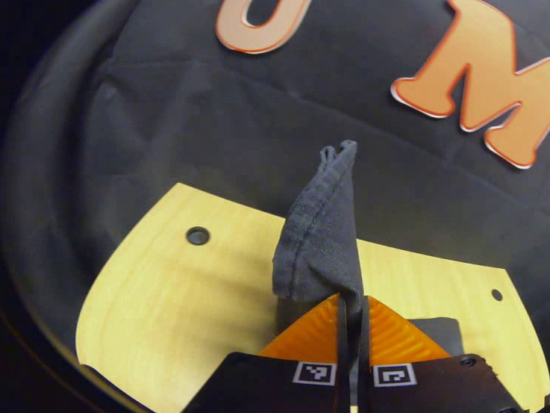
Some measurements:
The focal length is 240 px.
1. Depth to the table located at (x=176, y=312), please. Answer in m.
0.370 meters
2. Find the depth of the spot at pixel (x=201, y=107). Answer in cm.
49.7 centimeters
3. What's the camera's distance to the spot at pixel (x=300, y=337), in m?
0.096 meters
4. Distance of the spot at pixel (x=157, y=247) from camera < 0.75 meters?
yep
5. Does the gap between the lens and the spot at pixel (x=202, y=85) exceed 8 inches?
yep
